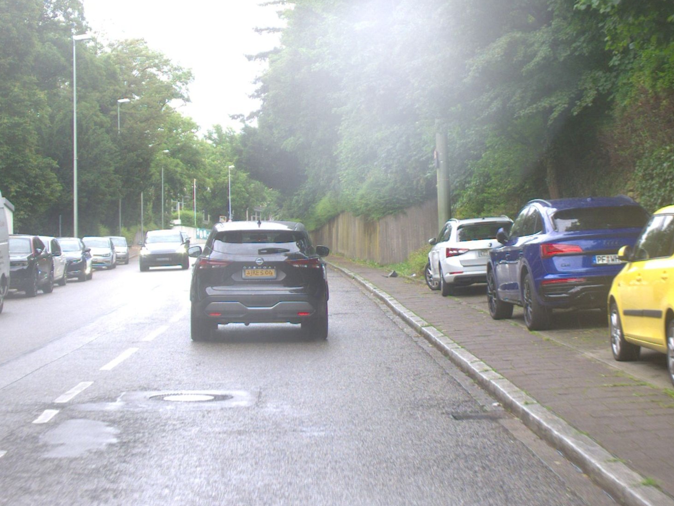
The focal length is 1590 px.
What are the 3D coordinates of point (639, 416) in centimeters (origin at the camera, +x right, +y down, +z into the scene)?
(221, 118, 1159)

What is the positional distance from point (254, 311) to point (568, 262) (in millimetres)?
3951

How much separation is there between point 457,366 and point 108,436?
6.53m

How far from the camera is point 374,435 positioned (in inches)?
457

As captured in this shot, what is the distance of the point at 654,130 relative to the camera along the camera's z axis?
27.5 metres

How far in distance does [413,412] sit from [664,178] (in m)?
15.3

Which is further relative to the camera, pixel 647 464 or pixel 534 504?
pixel 647 464

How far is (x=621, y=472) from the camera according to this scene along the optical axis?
921cm

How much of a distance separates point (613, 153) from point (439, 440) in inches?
839

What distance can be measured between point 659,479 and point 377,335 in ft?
44.4

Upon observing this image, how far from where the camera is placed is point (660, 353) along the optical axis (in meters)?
14.0

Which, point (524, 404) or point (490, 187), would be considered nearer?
point (524, 404)

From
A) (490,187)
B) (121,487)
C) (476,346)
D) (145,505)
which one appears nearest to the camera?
(145,505)

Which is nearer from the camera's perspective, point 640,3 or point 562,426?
point 562,426

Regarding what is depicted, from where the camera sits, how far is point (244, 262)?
1999cm

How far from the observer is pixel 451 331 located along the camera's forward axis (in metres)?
21.5

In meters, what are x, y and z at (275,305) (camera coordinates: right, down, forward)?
(-0.78, 0.66, 19.98)

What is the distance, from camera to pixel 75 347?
803 inches

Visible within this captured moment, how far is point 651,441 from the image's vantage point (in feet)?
33.7

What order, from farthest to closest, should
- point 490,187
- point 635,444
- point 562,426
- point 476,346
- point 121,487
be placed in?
point 490,187 > point 476,346 > point 562,426 > point 635,444 > point 121,487

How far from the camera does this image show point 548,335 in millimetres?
19503

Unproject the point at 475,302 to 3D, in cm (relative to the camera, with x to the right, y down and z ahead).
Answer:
(254, 89, 2902)

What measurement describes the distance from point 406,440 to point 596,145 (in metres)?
23.9
